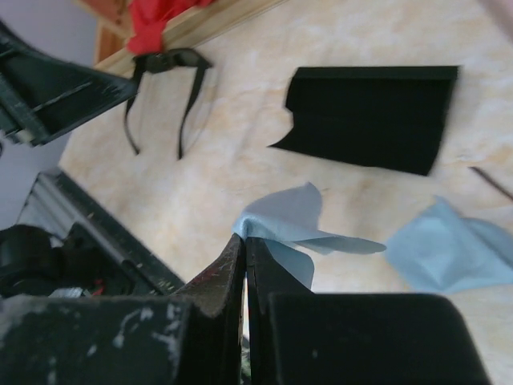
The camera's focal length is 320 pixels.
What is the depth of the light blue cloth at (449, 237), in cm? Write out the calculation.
Physical size: about 7.4 cm
Edge pixels: (449, 204), (449, 293)
Size in pixels = 293 - 204 = 89 px
Depth = focal length * physical size / size in pixels = 320 * 7.4 / 89 = 26.6 cm
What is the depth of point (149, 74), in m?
0.540
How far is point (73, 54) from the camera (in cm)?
62.4
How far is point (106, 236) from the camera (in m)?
0.520
